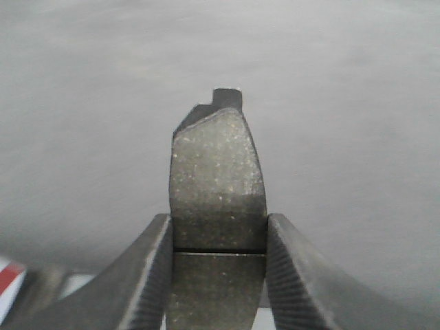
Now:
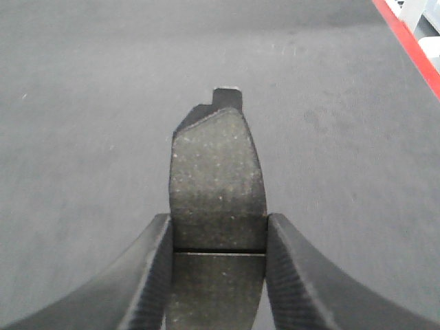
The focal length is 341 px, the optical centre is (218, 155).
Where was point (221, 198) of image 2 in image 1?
moved
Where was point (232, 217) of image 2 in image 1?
on the gripper
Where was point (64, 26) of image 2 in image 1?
out of view
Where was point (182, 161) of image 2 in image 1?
moved
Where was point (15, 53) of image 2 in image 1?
out of view
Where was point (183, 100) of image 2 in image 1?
[322, 44]
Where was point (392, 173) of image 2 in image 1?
out of view
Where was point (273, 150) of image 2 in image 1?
[399, 88]
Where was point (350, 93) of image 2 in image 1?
out of view
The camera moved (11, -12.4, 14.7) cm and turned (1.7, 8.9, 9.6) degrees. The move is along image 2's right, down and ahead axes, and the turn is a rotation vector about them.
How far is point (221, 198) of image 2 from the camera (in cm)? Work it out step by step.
In image 1: it moved, so can't triangulate
Depth ≈ 10.9 cm
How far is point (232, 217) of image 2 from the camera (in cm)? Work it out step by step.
In image 1: it moves with the camera, so can't triangulate
Depth ≈ 10.3 cm
